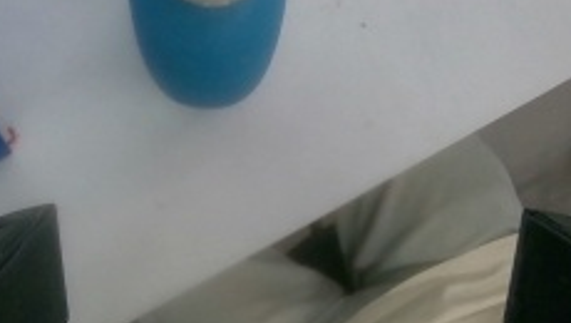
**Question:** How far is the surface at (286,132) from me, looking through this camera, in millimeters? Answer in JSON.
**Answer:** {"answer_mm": 352}

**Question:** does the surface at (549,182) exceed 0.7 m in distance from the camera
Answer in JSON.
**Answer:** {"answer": true}

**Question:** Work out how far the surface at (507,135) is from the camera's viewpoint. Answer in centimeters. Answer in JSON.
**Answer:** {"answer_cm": 106.6}

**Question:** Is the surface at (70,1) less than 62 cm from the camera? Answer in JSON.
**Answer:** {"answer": true}

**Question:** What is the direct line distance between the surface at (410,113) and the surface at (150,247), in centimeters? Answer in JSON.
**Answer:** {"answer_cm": 19.2}

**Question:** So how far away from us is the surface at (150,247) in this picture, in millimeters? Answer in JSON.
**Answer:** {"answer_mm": 349}

